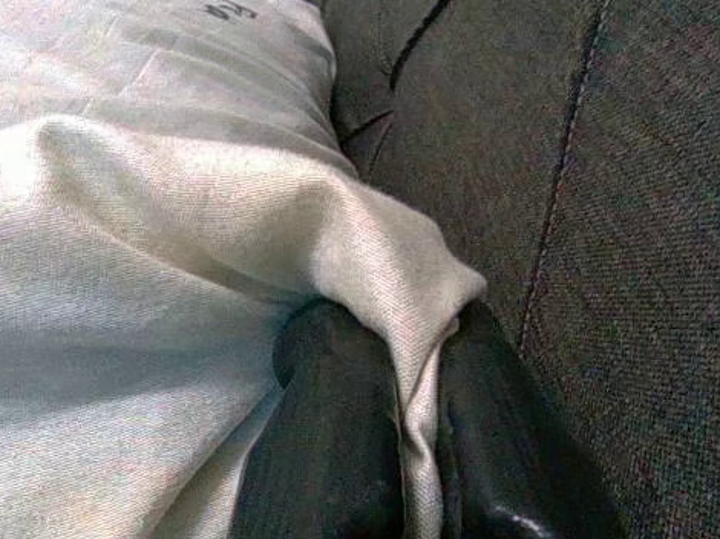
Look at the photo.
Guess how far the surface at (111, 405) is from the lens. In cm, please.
8.8 centimetres

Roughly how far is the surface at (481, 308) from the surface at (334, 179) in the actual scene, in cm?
2.6 centimetres

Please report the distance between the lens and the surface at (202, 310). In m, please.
0.085 metres

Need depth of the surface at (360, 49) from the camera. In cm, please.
35.5 centimetres

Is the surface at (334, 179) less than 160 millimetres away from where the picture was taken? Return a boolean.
True

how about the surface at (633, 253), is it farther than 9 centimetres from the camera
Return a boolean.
True

